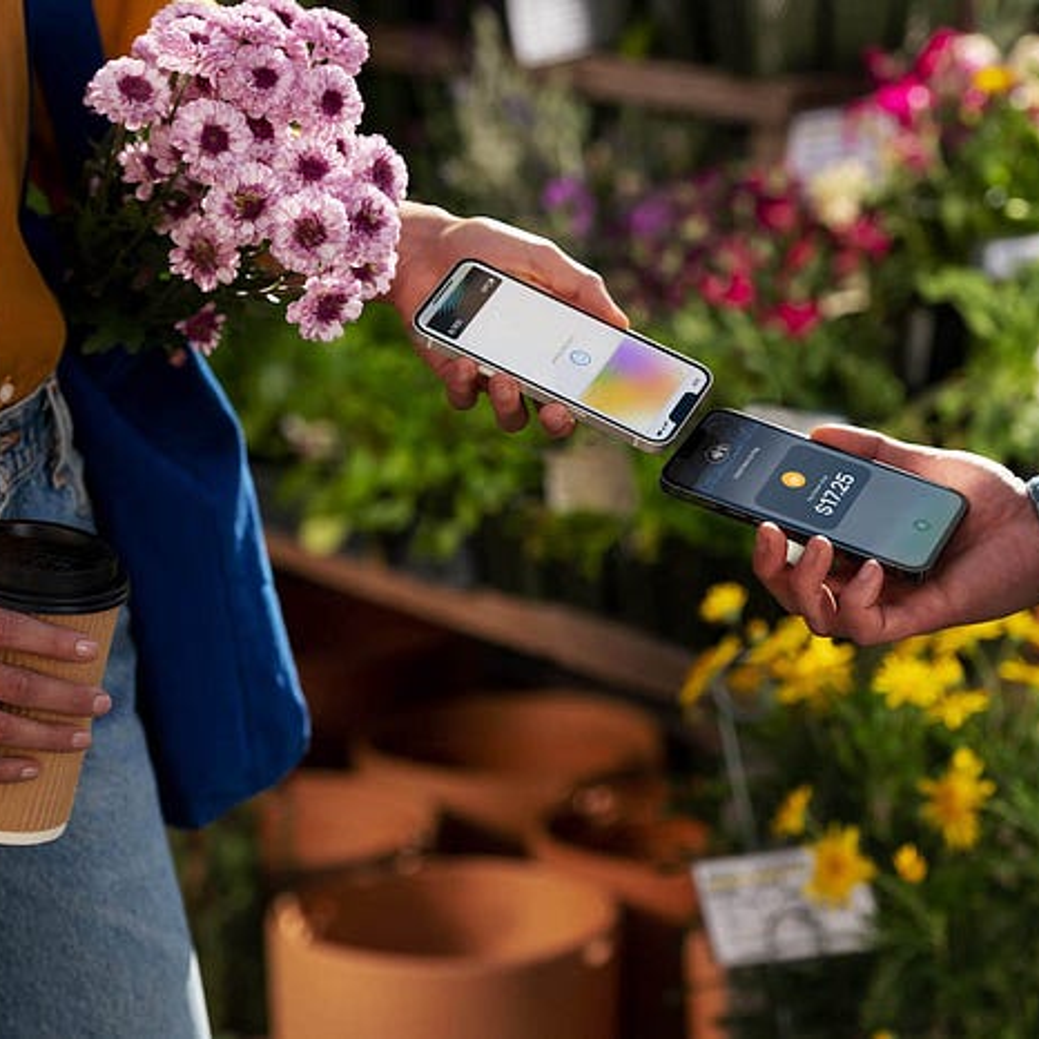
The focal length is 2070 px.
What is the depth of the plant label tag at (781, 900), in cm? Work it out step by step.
Edges: (701, 915), (872, 891)
Actual span ≈ 17.8 cm
Span in pixels = sqrt((872 - 701)^2 + (915 - 891)^2) = 173 px
Distance from the camera = focal length * actual span / span in pixels = 2070 * 17.8 / 173 = 213.0 cm
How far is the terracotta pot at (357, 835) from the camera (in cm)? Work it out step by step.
Edges: (257, 848), (436, 806)
Actual span ≈ 27.3 cm
Span in pixels = sqrt((436 - 257)^2 + (848 - 806)^2) = 184 px
Distance from the camera = focal length * actual span / span in pixels = 2070 * 27.3 / 184 = 307.1 cm
